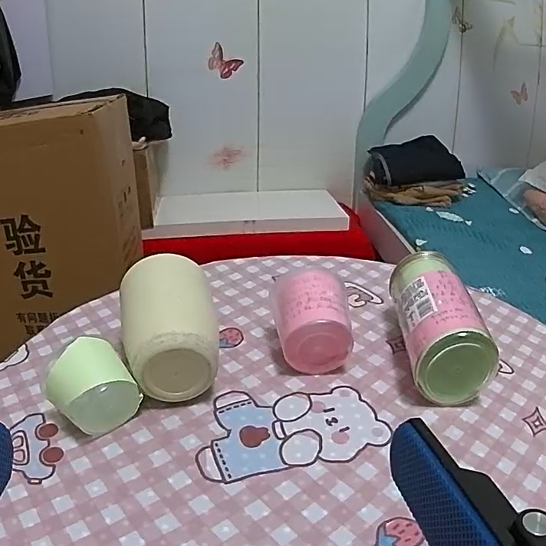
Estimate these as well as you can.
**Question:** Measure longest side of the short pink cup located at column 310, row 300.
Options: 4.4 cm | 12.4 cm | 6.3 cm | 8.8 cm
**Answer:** 8.8 cm

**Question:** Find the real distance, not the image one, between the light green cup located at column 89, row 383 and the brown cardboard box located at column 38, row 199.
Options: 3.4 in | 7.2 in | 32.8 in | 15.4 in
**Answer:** 32.8 in

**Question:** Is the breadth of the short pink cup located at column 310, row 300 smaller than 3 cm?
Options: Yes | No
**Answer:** No

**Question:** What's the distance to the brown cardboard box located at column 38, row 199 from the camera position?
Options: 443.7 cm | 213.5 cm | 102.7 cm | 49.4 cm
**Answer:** 102.7 cm

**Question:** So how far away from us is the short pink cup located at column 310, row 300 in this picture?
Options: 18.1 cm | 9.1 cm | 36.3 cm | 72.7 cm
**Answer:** 36.3 cm

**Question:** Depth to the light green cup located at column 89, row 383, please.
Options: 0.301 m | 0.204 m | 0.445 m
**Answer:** 0.301 m

